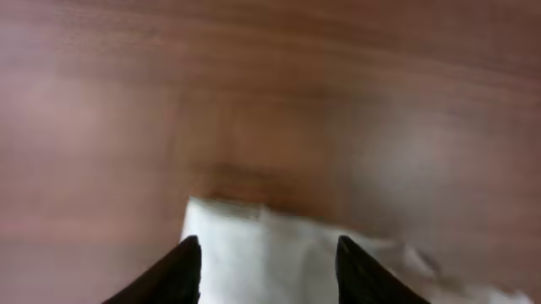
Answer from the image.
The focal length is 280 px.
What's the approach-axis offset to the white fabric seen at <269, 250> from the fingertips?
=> 7.9cm.
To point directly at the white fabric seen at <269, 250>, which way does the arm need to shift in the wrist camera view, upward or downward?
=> Down.
